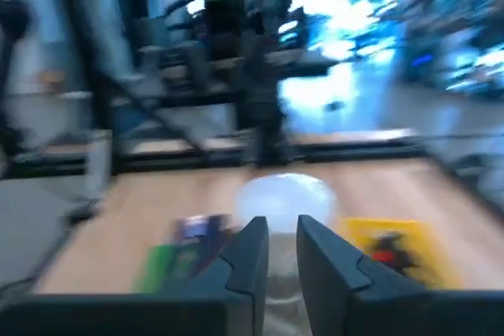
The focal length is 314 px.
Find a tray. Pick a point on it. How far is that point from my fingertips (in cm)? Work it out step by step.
Where the fingertips would meet: at (283, 228), depth ≈ 10.9 cm
Tray: at (422, 240), depth ≈ 41.9 cm
Ahead = object depth - fingertip depth = 41.9 - 10.9 = 31.0 cm
Right of the fingertips ≈ 21.9 cm
Down from the fingertips ≈ 6.9 cm
Distance = √(ahead² + right² + down²) = √(31.0² + 21.9² + 6.9²) = 38.6 cm
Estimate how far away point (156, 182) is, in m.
0.686
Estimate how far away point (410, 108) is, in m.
3.452
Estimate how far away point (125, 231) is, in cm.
53.7
